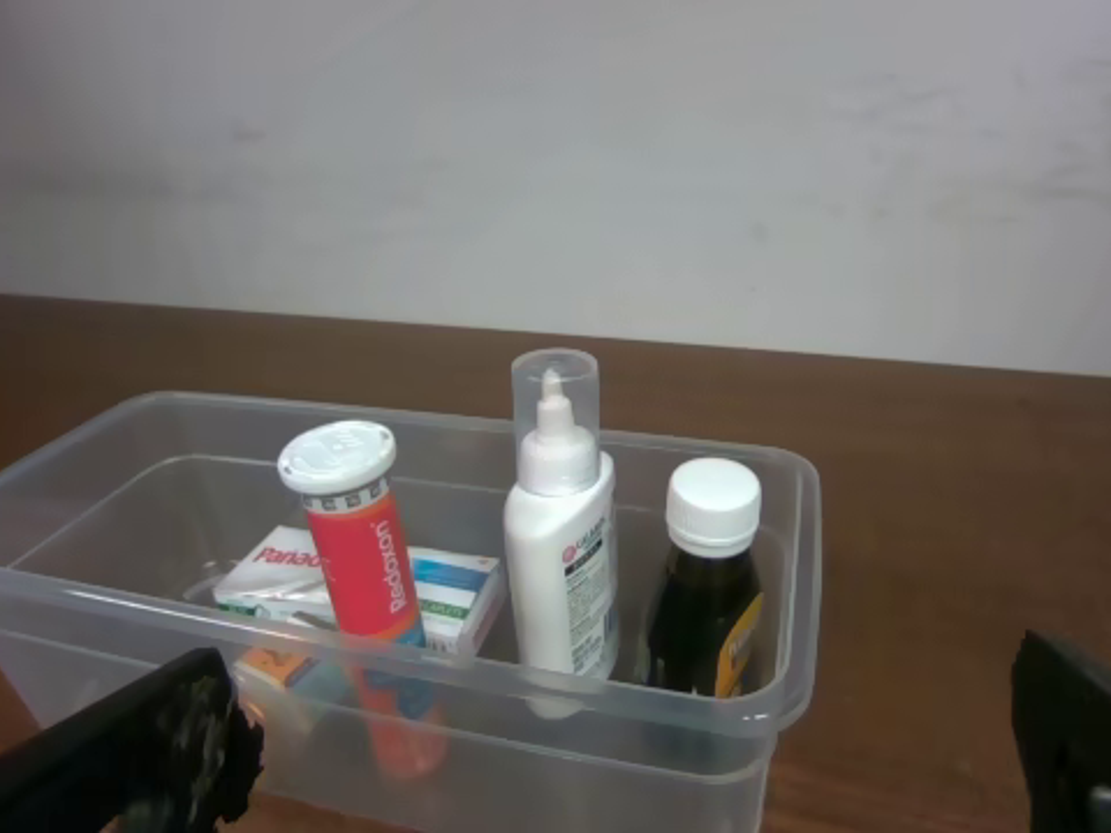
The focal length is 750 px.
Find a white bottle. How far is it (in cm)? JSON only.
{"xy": [561, 500], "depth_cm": 26.4}
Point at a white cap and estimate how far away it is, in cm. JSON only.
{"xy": [716, 484], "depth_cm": 24.5}
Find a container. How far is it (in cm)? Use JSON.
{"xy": [77, 554], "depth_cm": 33.1}
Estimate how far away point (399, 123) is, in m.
0.630
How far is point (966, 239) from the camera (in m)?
0.544
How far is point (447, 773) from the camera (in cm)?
24.0
